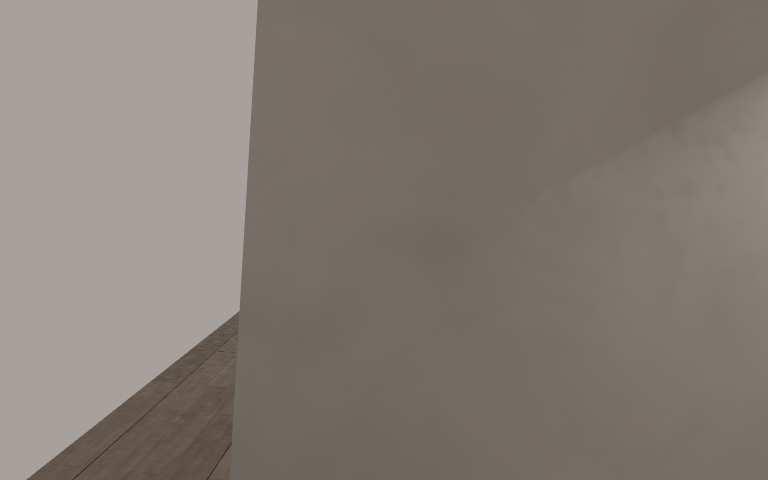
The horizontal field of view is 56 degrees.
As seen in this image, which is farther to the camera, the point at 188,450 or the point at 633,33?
the point at 188,450

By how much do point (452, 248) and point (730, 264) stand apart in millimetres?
555

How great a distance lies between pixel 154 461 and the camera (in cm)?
277.2

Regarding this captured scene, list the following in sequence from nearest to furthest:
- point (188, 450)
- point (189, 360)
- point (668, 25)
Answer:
point (668, 25) < point (188, 450) < point (189, 360)

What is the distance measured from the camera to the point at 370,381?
150.4 cm

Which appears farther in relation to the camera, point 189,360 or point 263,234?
point 189,360

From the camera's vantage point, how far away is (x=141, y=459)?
2781 mm

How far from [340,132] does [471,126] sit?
0.859 feet

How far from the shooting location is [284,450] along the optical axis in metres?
1.523

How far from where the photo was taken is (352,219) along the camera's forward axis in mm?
1476

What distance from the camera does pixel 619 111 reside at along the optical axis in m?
1.439

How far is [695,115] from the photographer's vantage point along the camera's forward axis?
4.707 ft

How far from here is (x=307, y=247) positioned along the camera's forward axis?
148.4 centimetres

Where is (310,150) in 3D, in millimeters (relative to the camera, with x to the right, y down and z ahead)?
(-148, -180, 1467)

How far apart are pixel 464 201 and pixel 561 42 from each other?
0.364 metres

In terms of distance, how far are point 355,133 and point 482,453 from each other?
707mm

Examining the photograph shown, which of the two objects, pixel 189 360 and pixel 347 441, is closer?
pixel 347 441

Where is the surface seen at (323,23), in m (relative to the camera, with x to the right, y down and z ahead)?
(-0.120, -0.429, 1.444)

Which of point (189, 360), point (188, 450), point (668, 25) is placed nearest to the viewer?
point (668, 25)

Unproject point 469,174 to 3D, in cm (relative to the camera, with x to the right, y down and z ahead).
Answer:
(17.1, -13.1, 146.0)

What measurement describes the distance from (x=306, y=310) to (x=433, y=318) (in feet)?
0.855

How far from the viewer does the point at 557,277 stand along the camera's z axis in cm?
147.2

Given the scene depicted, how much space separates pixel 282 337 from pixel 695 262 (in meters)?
0.849
